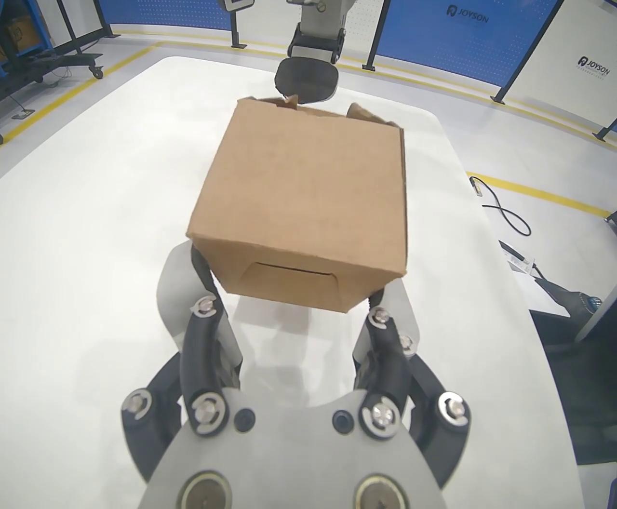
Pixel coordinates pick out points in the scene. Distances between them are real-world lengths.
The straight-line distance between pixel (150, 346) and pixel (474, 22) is 338.8 cm.
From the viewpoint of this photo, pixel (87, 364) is 14.9 cm away.
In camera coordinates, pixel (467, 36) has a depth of 201.3 cm.
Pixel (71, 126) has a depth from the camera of 29.1 cm.
